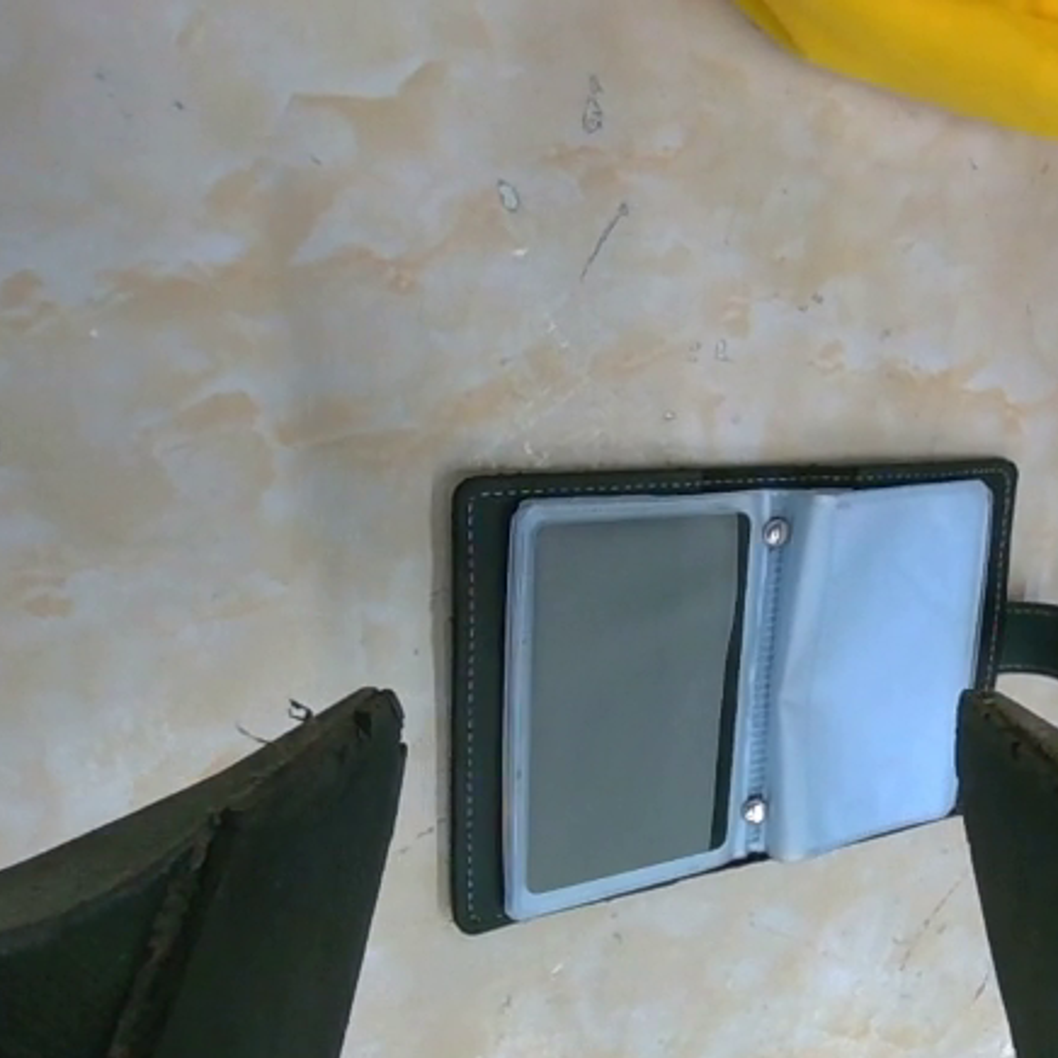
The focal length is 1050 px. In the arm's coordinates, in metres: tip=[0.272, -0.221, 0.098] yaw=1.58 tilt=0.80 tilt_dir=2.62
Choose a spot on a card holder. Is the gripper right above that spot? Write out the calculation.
Card holder: pixel (734, 690)
Spot straight below the gripper: (502, 608)
Offset right in the image ≈ 0.058 m
Offset up in the image ≈ -0.027 m
Image right, in the arm's axes = (cos(yaw), sin(yaw)) = (cos(1.58), sin(1.58)) = (-0.009, 1.000)
Image up, in the arm's axes = (-sin(yaw), cos(yaw)) = (-1.000, -0.009)
Move = offset right * image right + offset up * image up = 0.058 * (-0.009, 1.000) + (-0.027) * (-1.000, -0.009) = (0.026, 0.058) m
Target = tip + move = (0.272, -0.221) + (0.026, 0.058) = (0.298, -0.163) m
Length of the move = sqrt(0.026^2 + 0.058^2) = 0.064 m
Lined up (within 0.02 m)? 0.064 >= 0.02, so no
